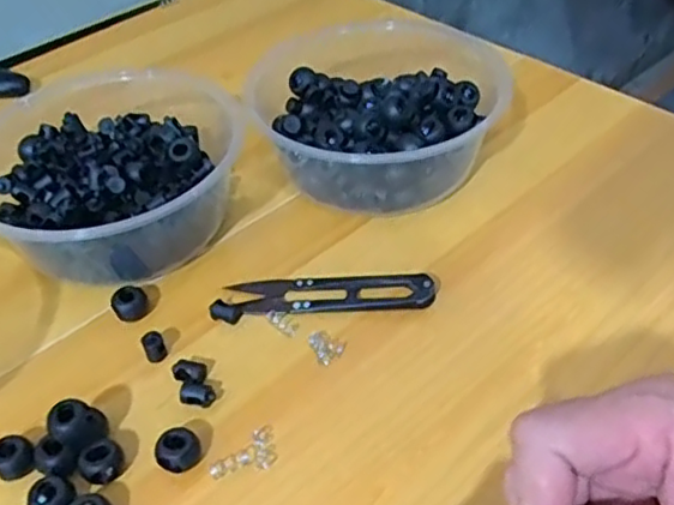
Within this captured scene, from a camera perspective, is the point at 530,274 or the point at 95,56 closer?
the point at 530,274

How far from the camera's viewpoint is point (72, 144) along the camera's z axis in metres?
0.41

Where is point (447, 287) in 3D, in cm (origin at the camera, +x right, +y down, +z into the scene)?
(5.4, 1.7, 35.9)

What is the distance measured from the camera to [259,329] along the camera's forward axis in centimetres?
34.6

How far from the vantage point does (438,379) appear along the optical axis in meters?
0.32

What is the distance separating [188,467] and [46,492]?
54mm

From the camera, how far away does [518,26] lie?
981 millimetres

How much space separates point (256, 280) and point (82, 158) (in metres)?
0.12

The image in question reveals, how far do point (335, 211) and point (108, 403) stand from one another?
15.1cm

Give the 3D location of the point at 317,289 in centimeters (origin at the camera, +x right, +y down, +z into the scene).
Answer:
(-1.0, 1.8, 35.8)

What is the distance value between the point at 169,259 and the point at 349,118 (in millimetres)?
123

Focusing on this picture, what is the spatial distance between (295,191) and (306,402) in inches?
5.44

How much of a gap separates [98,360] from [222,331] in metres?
0.06

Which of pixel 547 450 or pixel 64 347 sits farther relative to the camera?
pixel 64 347

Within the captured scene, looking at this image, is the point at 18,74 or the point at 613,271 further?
the point at 18,74

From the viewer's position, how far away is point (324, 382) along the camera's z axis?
32.4cm

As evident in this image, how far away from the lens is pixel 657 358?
32.2 centimetres

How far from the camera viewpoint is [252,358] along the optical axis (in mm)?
334

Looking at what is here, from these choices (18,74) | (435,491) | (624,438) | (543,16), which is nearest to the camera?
(624,438)

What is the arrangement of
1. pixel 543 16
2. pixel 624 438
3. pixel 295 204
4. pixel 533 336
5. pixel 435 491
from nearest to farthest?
pixel 624 438
pixel 435 491
pixel 533 336
pixel 295 204
pixel 543 16

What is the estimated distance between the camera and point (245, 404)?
0.32 meters

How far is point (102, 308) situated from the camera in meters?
0.36

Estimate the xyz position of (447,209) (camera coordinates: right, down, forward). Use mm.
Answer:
(59, -23, 396)
